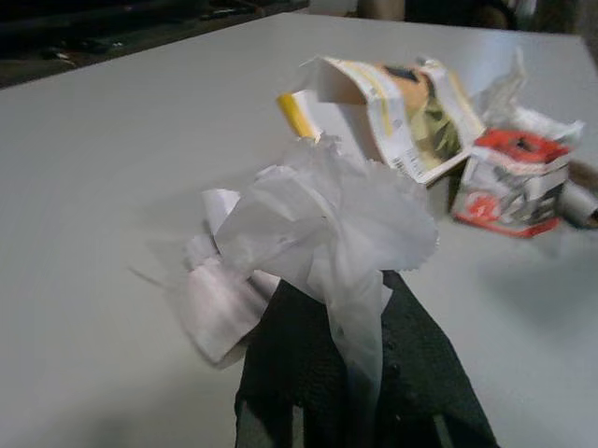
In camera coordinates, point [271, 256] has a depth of 7.8 cm.
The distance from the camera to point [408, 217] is 7.9 cm.
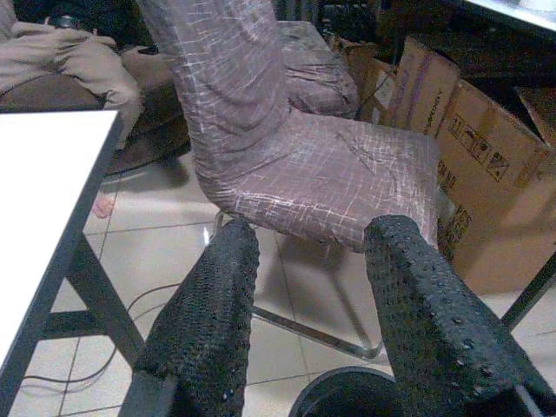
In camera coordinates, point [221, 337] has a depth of 6.0 cm.
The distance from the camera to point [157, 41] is 53.3 cm.
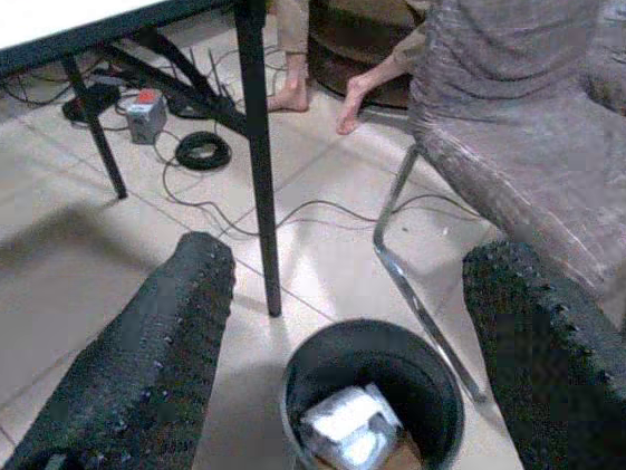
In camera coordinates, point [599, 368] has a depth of 6.3 cm.
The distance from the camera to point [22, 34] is 32.6 cm.
